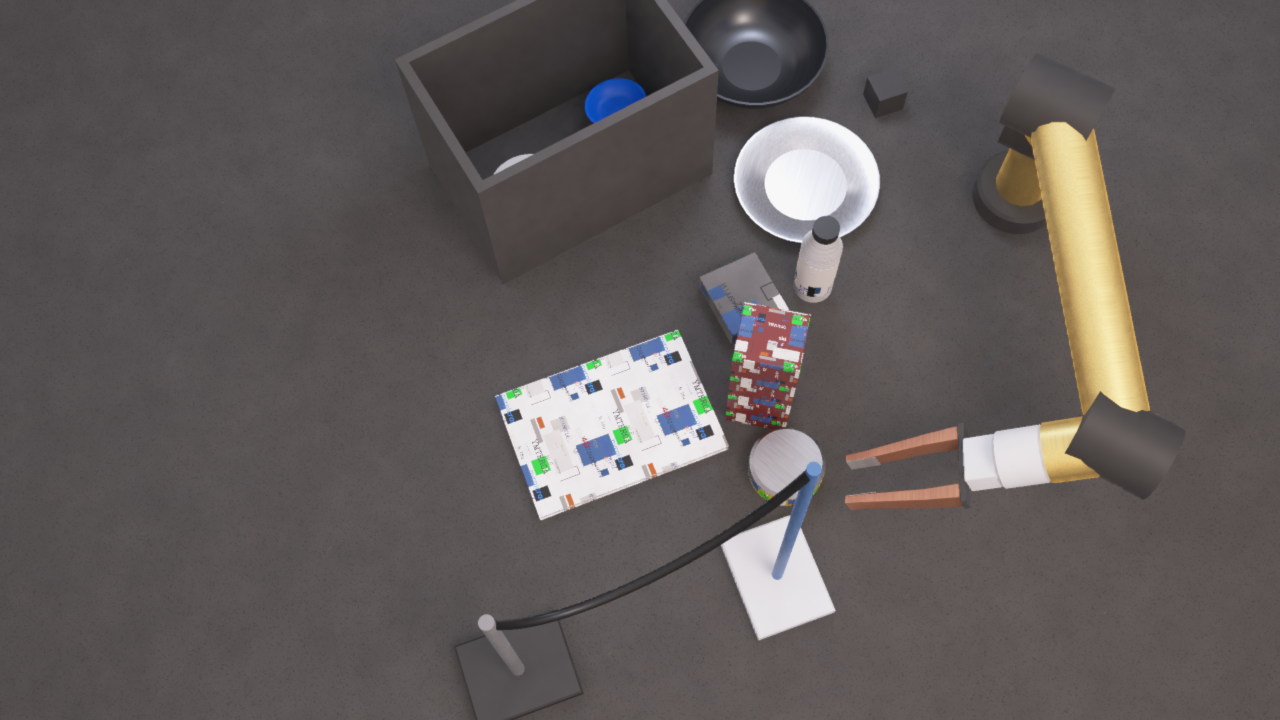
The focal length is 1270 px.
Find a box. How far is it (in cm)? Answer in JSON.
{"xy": [766, 365], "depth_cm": 130.1}
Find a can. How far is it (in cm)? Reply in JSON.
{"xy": [782, 461], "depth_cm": 141.7}
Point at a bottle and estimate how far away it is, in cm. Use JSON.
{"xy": [818, 260], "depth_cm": 143.3}
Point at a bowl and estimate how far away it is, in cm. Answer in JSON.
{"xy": [760, 48], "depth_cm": 166.9}
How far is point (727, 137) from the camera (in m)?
1.622
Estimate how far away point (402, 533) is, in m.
1.430
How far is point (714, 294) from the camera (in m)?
1.507
